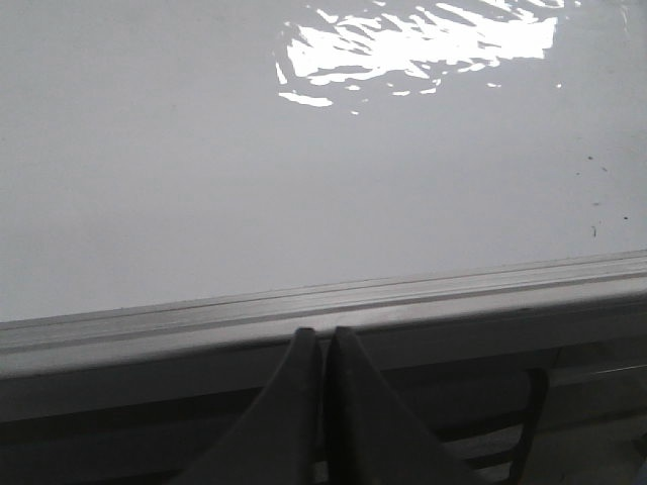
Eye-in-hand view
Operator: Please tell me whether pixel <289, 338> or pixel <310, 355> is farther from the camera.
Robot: Pixel <289, 338>.
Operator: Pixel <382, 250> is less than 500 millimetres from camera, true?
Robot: Yes.
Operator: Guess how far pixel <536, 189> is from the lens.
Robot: 214 millimetres.
